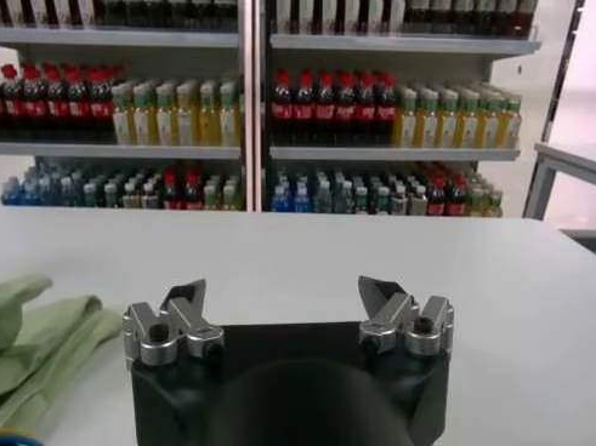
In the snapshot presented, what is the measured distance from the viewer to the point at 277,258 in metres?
0.491

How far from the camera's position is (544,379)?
32.1cm

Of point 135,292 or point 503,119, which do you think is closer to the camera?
point 135,292

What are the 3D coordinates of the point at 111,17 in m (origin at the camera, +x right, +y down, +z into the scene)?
(-0.598, -0.656, 1.276)

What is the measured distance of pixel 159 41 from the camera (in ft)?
4.155

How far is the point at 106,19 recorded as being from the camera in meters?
1.278

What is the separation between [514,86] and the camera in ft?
4.936

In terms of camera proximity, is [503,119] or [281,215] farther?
[503,119]

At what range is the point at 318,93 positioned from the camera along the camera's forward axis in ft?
4.489

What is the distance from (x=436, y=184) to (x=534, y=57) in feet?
1.712

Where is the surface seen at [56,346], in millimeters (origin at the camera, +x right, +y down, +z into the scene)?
(-194, 99, 317)

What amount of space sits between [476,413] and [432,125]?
4.085ft

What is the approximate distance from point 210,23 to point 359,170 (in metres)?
0.769

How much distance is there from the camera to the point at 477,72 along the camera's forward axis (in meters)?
1.650

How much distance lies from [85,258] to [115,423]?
25.8 centimetres

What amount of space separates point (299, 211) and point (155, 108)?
0.613m

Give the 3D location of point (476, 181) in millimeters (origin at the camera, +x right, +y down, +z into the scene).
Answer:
(702, -164, 1591)

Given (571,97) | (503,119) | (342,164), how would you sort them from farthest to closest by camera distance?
1. (571,97)
2. (342,164)
3. (503,119)

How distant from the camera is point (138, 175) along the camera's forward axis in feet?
5.069

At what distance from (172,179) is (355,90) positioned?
0.712 metres

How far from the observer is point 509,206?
1560 mm

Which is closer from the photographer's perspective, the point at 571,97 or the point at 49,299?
the point at 49,299

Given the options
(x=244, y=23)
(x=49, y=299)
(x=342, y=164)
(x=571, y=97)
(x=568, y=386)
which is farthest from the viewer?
(x=571, y=97)
